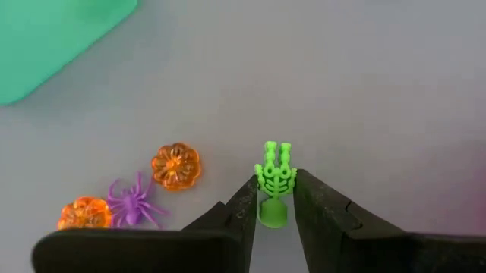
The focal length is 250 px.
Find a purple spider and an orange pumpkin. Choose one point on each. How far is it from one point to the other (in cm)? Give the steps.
Purple spider: at (130, 207), depth ≈ 11.8 cm
Orange pumpkin: at (176, 165), depth ≈ 11.9 cm
Offset in the image plane ≈ 3.0 cm
Depth offset = 11.9 - 11.8 = 0.1 cm
Straight-line distance = sqrt(offset in the image plane^2 + depth offset^2) = sqrt(3.0^2 + 0.1^2) = 3.0 cm
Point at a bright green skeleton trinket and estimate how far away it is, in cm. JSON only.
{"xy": [276, 177], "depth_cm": 10.3}
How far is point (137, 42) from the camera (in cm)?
14.2
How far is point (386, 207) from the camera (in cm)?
11.5
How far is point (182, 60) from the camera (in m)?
0.14
